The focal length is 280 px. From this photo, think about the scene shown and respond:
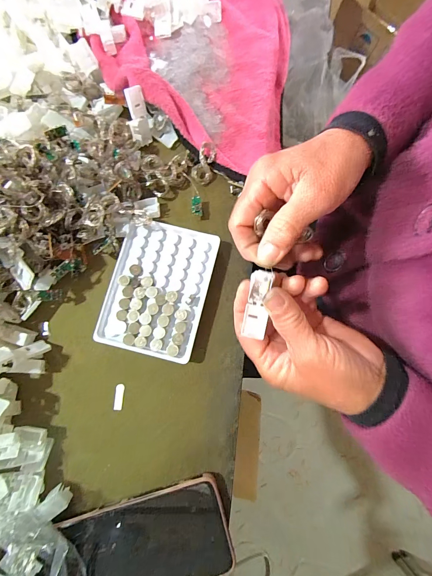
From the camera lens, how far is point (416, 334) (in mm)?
213

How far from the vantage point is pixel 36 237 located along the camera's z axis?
10.21 inches

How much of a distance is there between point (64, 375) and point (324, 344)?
0.801 ft

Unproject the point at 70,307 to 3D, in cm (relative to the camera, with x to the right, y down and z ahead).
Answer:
(-15.0, 2.0, 29.0)

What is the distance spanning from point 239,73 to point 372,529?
129.2 centimetres

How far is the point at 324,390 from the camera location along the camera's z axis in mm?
211

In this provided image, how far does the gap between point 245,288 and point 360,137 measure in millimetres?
137

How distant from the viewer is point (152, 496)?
248 mm

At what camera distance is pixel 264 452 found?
94.2cm

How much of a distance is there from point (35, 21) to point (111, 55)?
0.244 feet

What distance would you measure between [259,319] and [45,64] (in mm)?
332

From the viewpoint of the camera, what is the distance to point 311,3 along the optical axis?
127.2 centimetres

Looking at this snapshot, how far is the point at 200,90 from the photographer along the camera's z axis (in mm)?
329

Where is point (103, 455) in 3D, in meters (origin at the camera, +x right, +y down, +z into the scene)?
(-0.107, 0.159, 0.266)

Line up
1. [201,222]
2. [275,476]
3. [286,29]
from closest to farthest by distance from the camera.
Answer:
[201,222]
[286,29]
[275,476]

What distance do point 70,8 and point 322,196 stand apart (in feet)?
1.146

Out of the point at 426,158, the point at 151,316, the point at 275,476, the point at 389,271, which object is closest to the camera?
the point at 426,158

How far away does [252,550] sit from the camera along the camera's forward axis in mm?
873

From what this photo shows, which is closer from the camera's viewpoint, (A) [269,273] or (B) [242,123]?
(A) [269,273]

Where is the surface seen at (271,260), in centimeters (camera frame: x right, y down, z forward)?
(4.3, -2.2, 22.0)

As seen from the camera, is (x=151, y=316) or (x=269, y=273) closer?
(x=269, y=273)

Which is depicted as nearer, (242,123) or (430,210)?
(430,210)

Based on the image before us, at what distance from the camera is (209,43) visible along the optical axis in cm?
34.3
